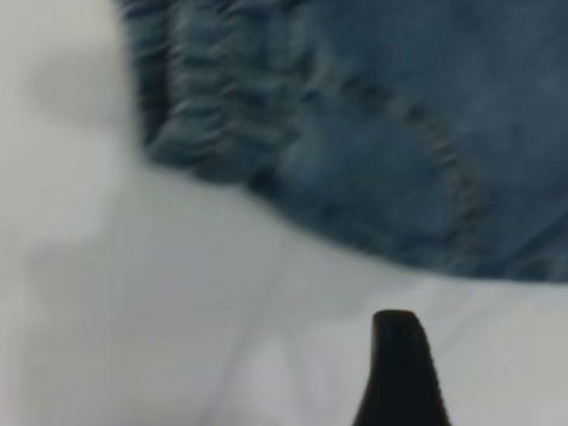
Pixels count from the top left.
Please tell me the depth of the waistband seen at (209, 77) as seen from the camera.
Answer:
28.3 centimetres
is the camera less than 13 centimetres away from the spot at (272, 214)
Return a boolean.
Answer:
false
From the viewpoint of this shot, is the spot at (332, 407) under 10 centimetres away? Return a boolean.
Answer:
false
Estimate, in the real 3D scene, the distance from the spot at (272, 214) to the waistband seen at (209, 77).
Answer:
6.2 centimetres
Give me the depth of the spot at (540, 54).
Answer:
31.0 centimetres
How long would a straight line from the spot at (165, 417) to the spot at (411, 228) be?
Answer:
13.1 centimetres
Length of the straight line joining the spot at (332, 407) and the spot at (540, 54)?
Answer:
17.8 centimetres
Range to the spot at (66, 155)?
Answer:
28.3 centimetres
